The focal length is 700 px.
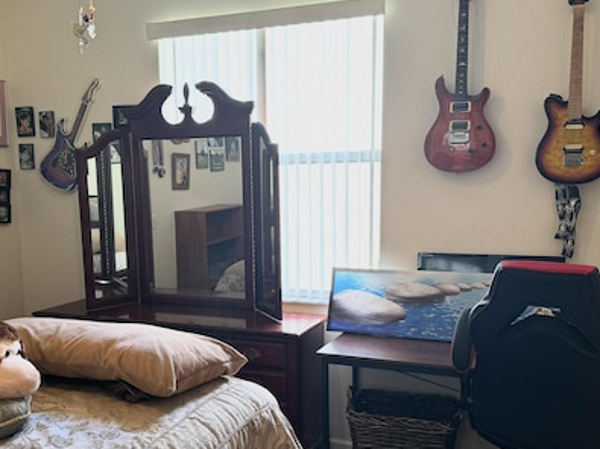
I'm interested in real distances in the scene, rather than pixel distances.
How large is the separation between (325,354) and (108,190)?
1.37 m

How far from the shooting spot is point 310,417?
3.16 metres

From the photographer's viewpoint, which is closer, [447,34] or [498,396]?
[498,396]

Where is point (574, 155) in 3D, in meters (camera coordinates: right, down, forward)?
(1.11, -0.27, 2.92)

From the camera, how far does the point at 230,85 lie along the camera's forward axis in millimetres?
3518

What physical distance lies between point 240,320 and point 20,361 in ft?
4.69

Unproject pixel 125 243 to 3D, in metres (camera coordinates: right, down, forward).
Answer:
(-0.87, 0.09, 3.41)

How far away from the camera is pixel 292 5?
11.0 feet

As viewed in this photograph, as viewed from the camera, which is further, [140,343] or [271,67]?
[271,67]

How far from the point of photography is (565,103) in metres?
2.93

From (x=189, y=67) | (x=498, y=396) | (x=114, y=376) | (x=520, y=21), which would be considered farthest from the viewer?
(x=189, y=67)

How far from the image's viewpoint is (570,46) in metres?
2.96

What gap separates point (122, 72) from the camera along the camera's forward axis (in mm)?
3720

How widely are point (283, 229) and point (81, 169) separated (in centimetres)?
103

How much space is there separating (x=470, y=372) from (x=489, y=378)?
0.37 ft

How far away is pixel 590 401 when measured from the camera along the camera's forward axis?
2.29 metres

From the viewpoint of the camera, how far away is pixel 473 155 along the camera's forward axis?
3.07 metres

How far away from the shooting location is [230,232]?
3231 millimetres

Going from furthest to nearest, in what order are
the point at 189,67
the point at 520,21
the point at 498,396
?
the point at 189,67 → the point at 520,21 → the point at 498,396

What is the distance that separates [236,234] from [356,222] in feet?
1.92

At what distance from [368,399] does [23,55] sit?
2.67 m

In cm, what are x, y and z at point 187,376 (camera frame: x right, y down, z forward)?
(-34, 46, 204)

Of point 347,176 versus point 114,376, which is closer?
point 114,376
